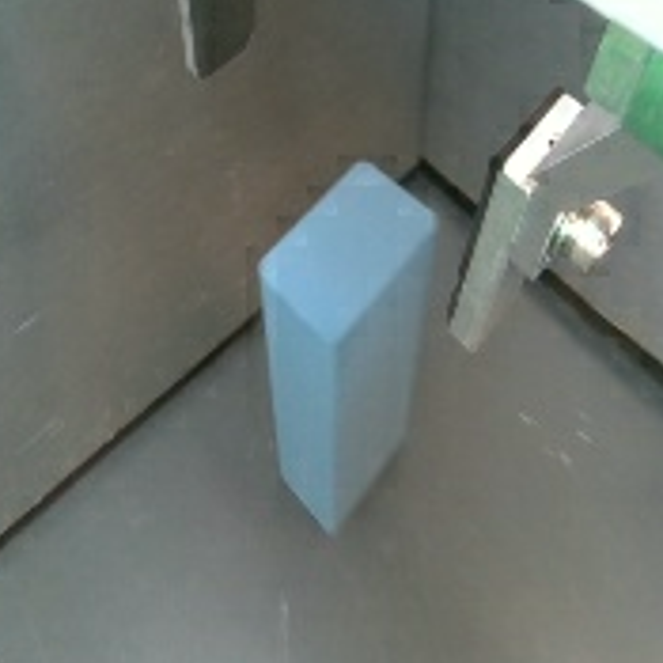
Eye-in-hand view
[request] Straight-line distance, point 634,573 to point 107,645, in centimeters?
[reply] 20.2 centimeters
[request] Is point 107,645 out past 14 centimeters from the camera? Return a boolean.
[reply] True
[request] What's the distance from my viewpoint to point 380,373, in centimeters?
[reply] 20.1 centimeters
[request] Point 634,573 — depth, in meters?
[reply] 0.239 meters
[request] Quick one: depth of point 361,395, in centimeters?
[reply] 19.7 centimeters
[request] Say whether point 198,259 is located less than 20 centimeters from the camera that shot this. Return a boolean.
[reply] False
